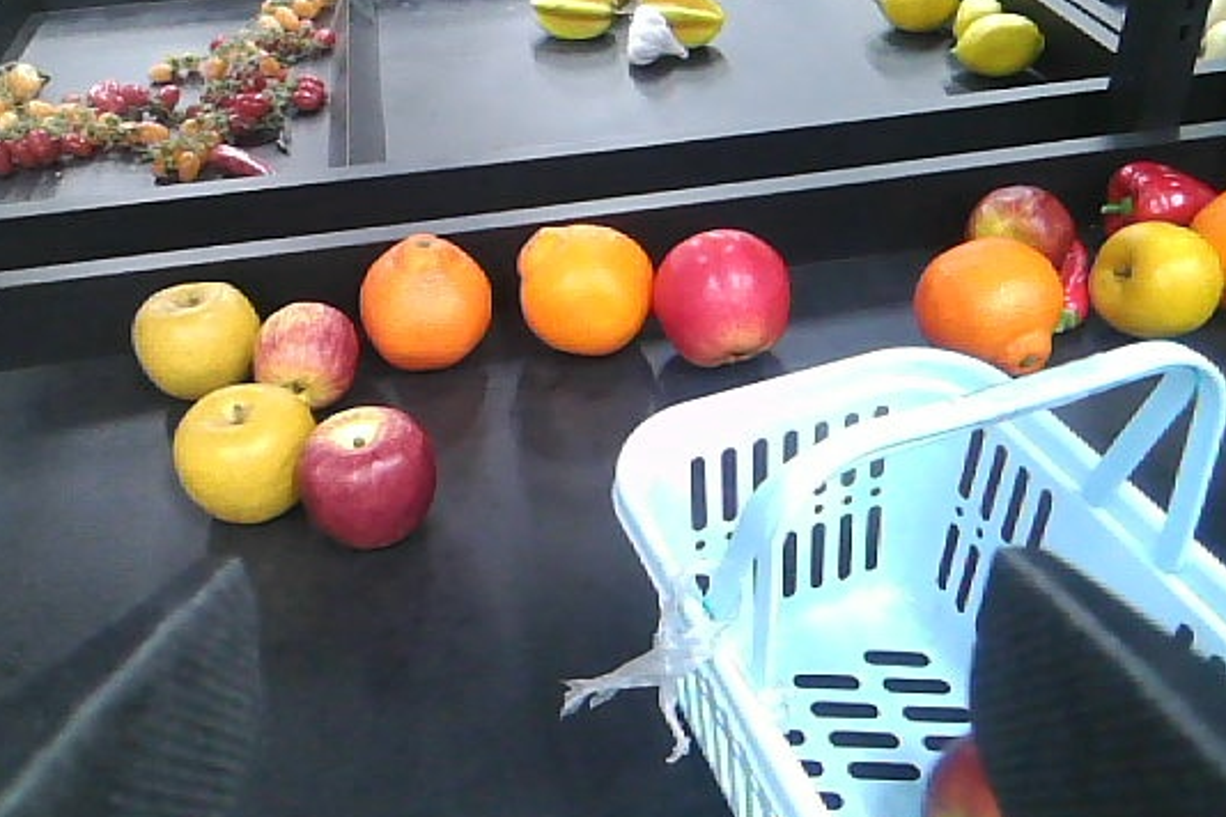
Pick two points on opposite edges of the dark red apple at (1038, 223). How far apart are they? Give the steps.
True size ≈ 7.3 cm
Edges: (977, 204), (1076, 235)
Size in the image = √((1076 − 977)² + (235 − 204)²) = 104 px
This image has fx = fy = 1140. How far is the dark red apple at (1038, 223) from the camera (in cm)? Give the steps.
Distance from the camera = focal length × true size ÷ size in the image = 1140 × 7.3 ÷ 104 = 80.0 cm
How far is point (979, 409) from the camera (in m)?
0.368
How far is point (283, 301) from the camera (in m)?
0.833
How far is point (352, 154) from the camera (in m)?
1.019
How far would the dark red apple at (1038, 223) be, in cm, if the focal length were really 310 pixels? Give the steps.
Distance from the camera = focal length × true size ÷ size in the image = 310 × 7.3 ÷ 104 = 21.8 cm
